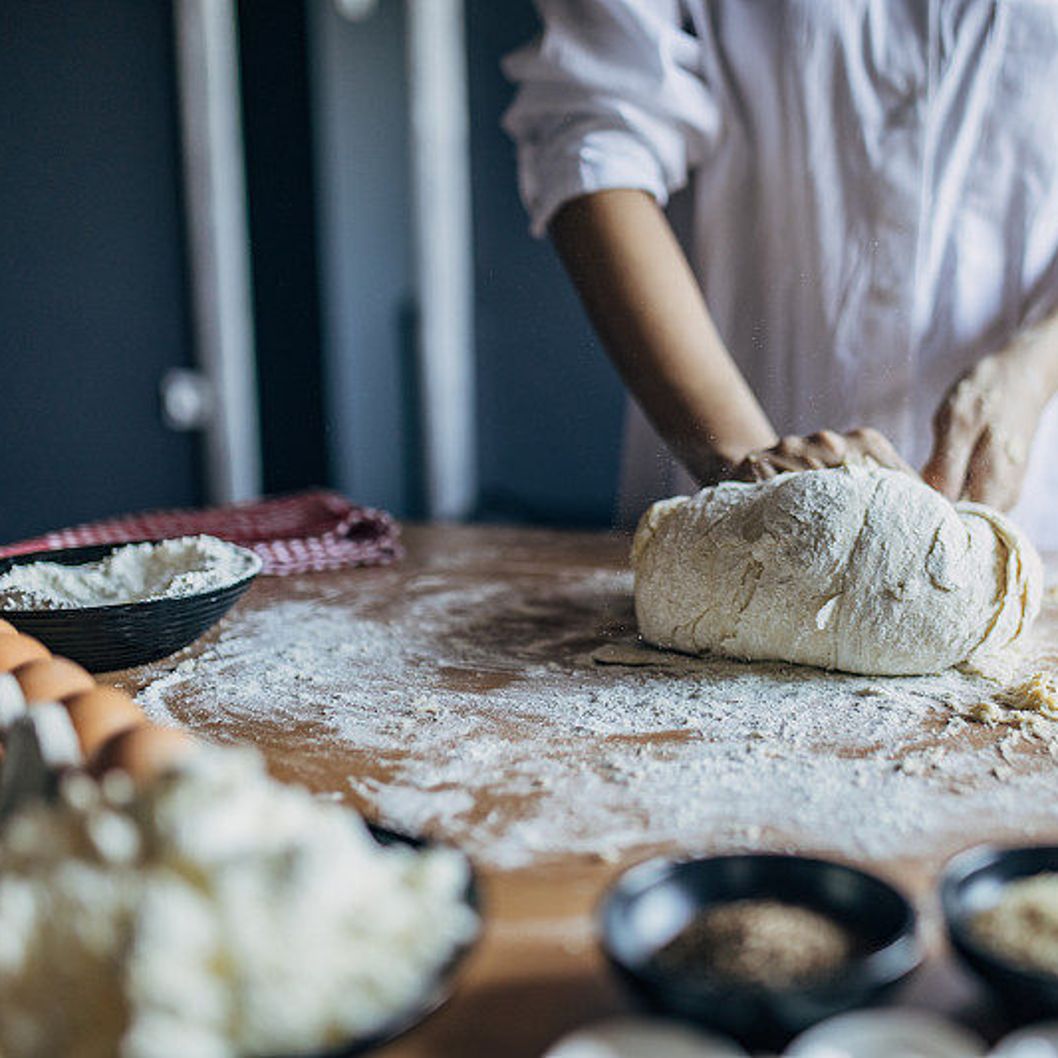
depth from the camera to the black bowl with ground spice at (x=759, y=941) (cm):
60.2
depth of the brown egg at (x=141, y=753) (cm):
64.7
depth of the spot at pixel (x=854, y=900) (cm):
61.8
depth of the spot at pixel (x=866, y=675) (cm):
96.2
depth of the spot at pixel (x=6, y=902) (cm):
54.6
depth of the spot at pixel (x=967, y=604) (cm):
94.7
